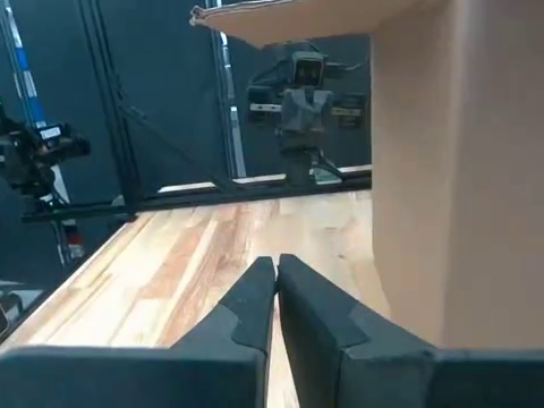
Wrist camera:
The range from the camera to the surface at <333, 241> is 55.0 cm.
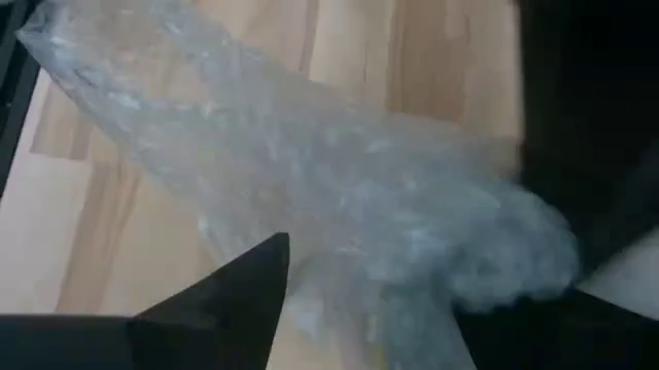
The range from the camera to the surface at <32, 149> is 17.1 cm.
